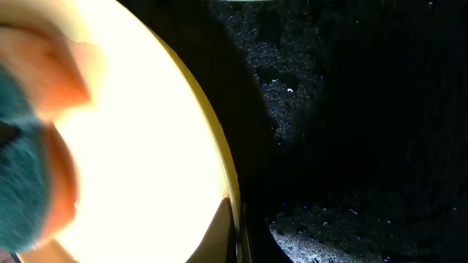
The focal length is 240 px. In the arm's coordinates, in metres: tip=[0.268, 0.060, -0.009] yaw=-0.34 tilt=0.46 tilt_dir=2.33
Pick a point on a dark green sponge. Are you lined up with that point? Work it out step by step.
Dark green sponge: at (25, 182)
Going straight down, the gripper lands at: (238, 208)
Gap right in the picture ≈ -0.114 m
Gap up in the picture ≈ 0.000 m
Picture right, in the arm's axes = (cos(yaw), sin(yaw)) = (cos(-0.34), sin(-0.34)) = (0.943, -0.333)
Picture up, in the arm's axes = (-sin(yaw), cos(yaw)) = (0.333, 0.943)
Move = gap right × picture right + gap up × picture up = -0.114 × (0.943, -0.333) + 0.000 × (0.333, 0.943) = (-0.108, 0.038) m
New position = tip + move = (0.268, 0.060) + (-0.108, 0.038) = (0.160, 0.098) m
Length of the move = √((-0.108)² + 0.038²) = 0.114 m
Lined up (within 0.02 m)? 0.114 ≥ 0.02, so no
